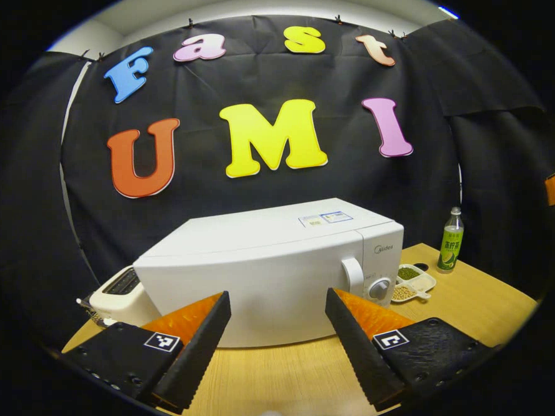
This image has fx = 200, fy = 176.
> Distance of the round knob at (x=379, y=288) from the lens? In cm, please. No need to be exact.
I'd say 26 cm.
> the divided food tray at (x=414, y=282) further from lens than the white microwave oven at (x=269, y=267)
Yes
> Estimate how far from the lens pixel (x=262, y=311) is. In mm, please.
241 mm.
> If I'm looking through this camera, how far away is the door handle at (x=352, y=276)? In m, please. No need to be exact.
About 0.22 m from the camera.
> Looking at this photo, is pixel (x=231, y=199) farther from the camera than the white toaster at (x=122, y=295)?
Yes
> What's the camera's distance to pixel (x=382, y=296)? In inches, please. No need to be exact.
Depth: 10 in.
